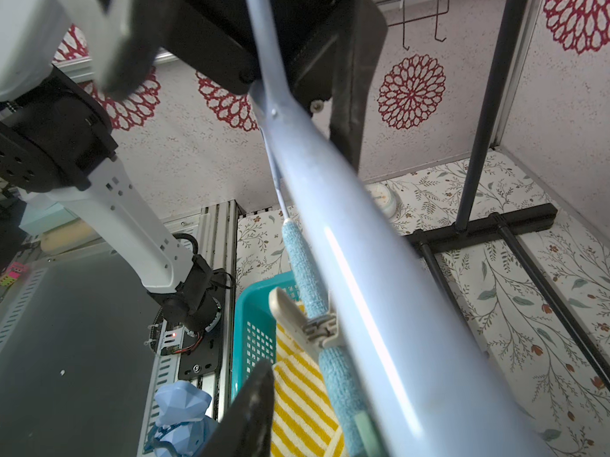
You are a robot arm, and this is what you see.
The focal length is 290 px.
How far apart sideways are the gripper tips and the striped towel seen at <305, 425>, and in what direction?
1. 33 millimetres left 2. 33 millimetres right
1.
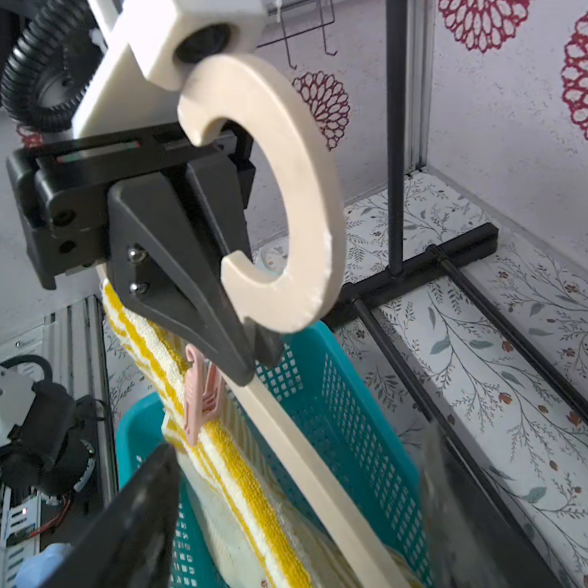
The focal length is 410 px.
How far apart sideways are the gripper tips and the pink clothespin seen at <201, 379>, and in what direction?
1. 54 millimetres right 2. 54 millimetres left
2.
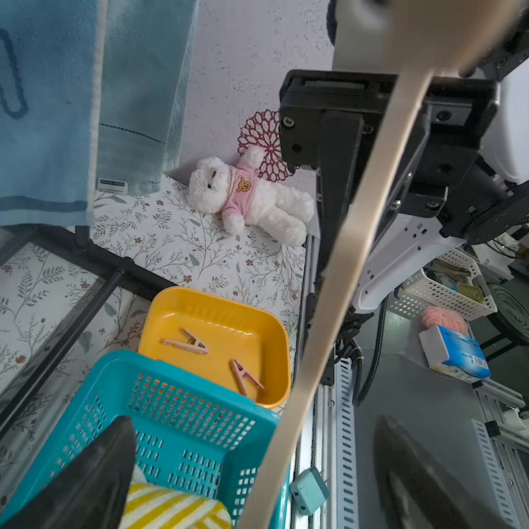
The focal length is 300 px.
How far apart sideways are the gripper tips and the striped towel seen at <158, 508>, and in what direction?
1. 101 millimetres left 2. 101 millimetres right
1.
